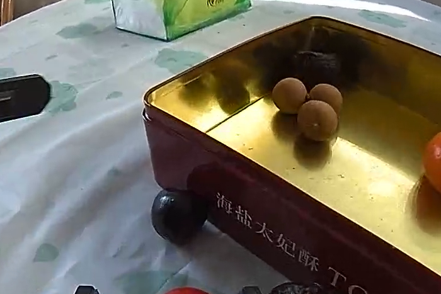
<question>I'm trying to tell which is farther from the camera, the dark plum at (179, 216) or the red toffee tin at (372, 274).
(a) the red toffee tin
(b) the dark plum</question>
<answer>b</answer>
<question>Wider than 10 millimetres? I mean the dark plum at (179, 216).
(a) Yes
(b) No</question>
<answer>a</answer>
